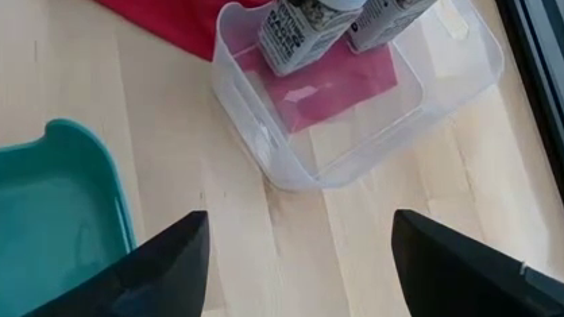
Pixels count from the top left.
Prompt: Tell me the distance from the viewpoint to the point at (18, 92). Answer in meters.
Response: About 0.308 meters

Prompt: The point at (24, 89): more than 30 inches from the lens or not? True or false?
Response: False

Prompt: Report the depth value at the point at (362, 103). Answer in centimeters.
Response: About 39.0 centimeters

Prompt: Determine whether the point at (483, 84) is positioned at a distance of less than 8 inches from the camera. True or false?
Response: False

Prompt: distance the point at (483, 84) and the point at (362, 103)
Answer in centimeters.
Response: About 13.6 centimeters

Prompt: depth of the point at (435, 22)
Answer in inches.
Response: About 17.2 inches

